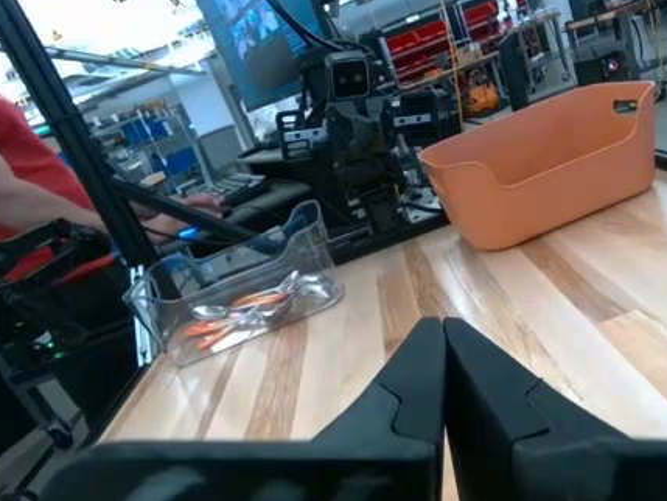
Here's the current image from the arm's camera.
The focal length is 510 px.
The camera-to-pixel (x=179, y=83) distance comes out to four hundred forty-five centimetres.
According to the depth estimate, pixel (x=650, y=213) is fifty centimetres from the camera.
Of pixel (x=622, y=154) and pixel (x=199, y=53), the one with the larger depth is pixel (x=199, y=53).
